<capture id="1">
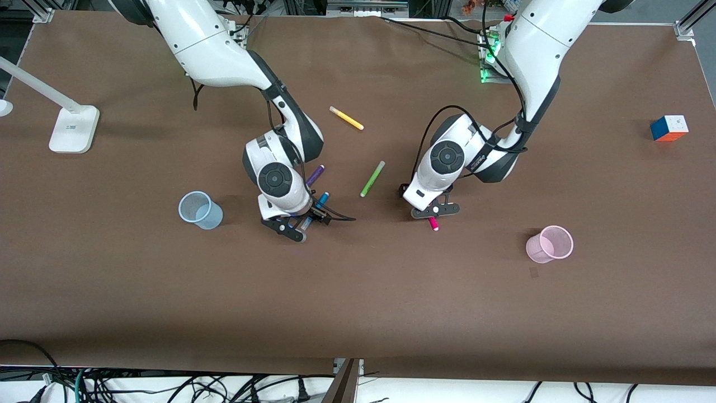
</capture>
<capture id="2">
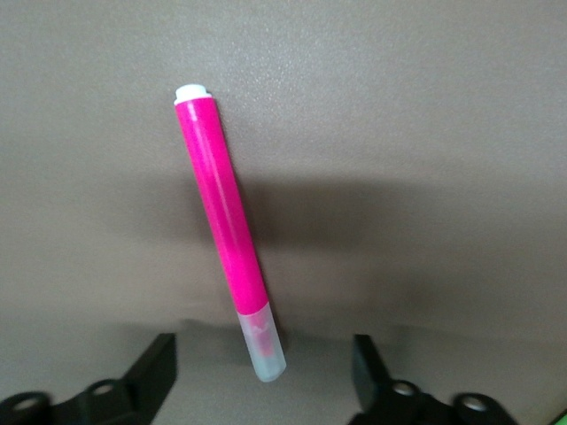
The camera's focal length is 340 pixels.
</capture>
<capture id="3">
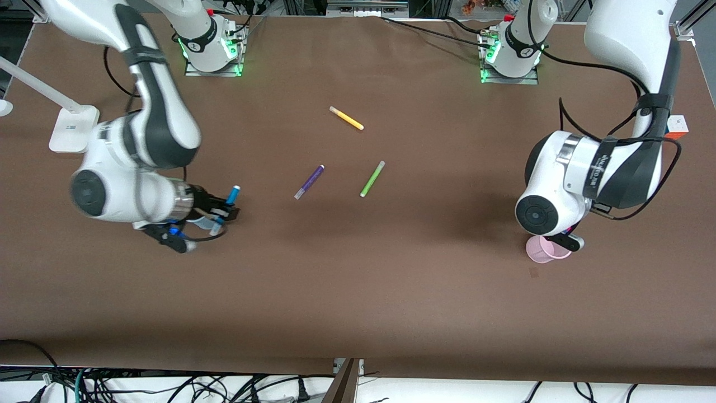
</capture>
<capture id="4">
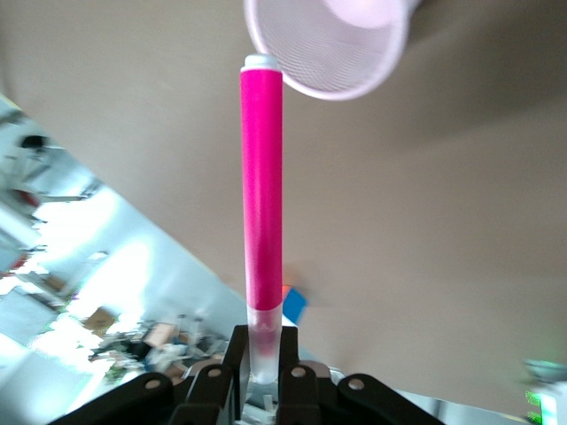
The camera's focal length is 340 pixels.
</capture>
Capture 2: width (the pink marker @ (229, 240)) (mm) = 15
